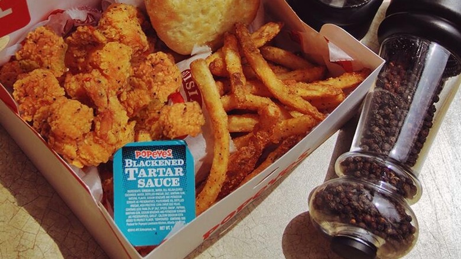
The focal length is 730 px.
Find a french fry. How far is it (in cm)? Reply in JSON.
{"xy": [217, 135], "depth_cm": 45.6}
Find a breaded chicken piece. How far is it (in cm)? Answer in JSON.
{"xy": [88, 132], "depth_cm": 43.3}
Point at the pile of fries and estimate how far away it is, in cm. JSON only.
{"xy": [260, 105], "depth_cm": 46.9}
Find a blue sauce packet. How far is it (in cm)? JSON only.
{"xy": [152, 190], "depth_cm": 42.6}
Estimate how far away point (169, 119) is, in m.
0.446
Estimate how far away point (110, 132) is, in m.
0.430
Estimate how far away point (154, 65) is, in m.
0.460
